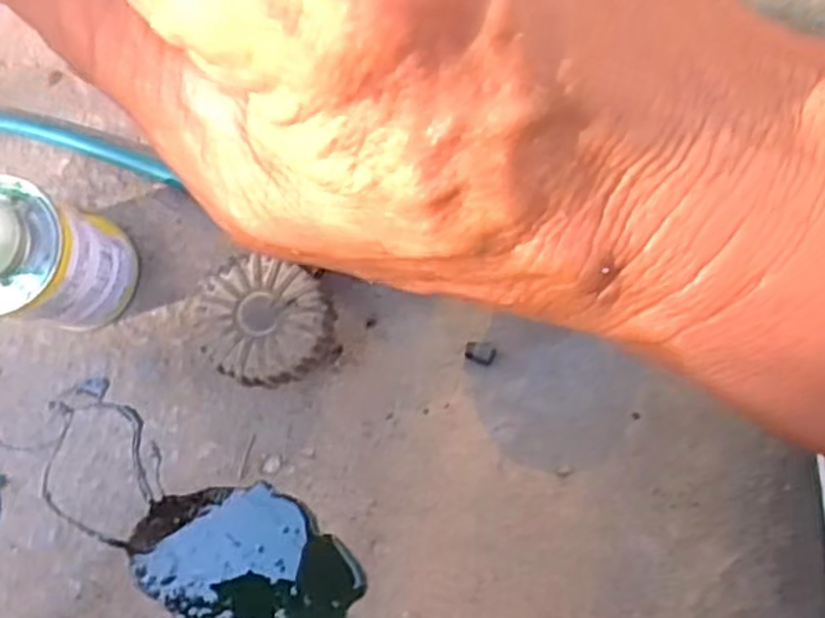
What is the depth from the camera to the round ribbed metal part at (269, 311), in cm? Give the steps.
Edges: (204, 317), (336, 317)
Actual size parallel to the image plane: about 7.1 cm
Apparent size = 336 - 204 = 132 px
Focal length: about 810 px
Depth = focal length * actual size / apparent size = 810 * 7.1 / 132 = 43.6 cm
